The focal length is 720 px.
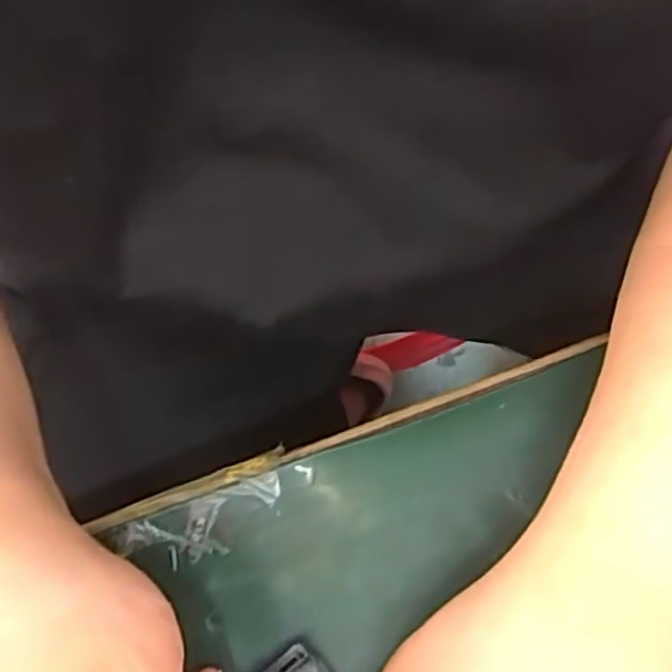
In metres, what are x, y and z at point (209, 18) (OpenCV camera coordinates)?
(-0.039, -0.103, 0.236)

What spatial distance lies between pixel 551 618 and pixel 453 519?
0.088 m

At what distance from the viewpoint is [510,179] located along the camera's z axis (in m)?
0.327

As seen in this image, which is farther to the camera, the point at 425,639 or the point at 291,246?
the point at 291,246

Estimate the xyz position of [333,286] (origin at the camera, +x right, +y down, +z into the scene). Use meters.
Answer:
(0.001, -0.022, 0.312)

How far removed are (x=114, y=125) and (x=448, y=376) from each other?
81.6cm

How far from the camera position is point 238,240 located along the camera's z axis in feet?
0.988

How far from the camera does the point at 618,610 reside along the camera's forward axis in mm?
204

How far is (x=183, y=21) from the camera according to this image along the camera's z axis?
235 millimetres

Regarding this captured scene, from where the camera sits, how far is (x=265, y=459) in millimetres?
313

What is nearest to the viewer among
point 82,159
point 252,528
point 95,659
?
point 95,659

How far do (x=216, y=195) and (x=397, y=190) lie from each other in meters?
0.073

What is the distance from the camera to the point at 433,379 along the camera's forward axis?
103.5 centimetres

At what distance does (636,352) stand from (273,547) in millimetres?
164

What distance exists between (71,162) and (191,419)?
0.232 meters

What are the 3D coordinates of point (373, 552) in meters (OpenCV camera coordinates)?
(0.017, 0.086, 0.295)

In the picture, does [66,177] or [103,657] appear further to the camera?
[66,177]

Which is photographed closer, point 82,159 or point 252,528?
point 82,159

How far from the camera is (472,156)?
0.311 m

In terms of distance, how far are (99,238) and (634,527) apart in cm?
22.0

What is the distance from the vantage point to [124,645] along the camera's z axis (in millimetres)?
237

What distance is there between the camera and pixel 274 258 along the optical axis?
0.999 ft

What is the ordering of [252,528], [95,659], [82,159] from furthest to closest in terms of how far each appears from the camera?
[252,528], [82,159], [95,659]
